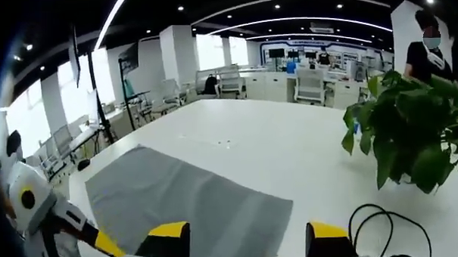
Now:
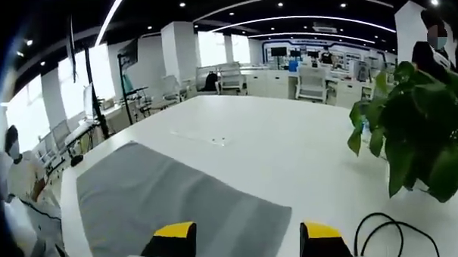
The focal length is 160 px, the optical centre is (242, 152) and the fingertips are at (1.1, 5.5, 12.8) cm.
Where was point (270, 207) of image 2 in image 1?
[274, 201]
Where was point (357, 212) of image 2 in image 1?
[350, 204]
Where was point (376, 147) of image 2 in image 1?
[366, 147]
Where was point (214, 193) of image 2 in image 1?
[224, 191]
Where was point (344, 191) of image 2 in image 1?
[339, 186]
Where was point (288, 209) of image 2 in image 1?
[290, 201]
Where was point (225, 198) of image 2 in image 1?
[234, 194]
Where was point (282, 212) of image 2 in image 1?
[284, 205]
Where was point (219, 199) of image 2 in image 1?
[229, 196]
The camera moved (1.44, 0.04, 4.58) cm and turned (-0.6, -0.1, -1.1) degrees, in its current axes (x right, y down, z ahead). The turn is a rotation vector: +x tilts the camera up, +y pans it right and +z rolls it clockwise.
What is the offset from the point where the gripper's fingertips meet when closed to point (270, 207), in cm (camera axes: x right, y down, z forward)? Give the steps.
In image 1: (274, 201)
Lens distortion: small
Corrected for the turn = (274, 201) rotated by (0.6, 0.1, 1.1) degrees = (273, 200)
Parallax in y = 200 - 207 = -7 px, too small to triangulate
Depth ≈ 27.7 cm
Right of the camera ≈ 5.0 cm
Down from the camera ≈ 10.0 cm
From the fingertips = (right, down, depth) - fingertips = (5.0, 10.0, 27.7) - (1.1, 5.5, 12.8) = (3.9, 4.5, 14.9) cm
Between the fingers? no
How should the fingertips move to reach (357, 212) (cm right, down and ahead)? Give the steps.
In image 1: (350, 204)
Lens distortion: too large to triangulate
Depth ≈ 23.0 cm
Right of the camera ≈ 21.7 cm
Down from the camera ≈ 11.5 cm
From the fingertips = (right, down, depth) - fingertips = (21.7, 11.5, 23.0) - (1.1, 5.5, 12.8) = (20.6, 6.0, 10.2) cm
Between the fingers? no
